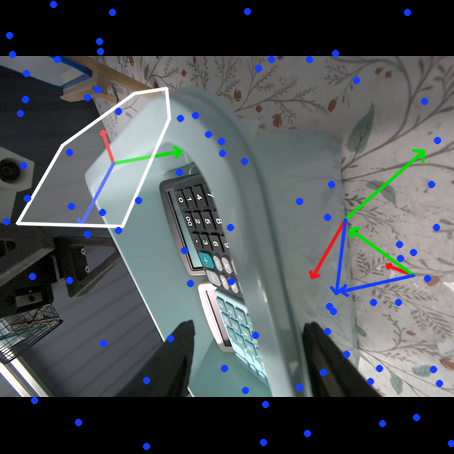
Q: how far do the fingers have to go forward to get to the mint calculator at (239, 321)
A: Approx. 7.9 cm.
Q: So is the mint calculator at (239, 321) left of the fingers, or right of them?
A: Left.
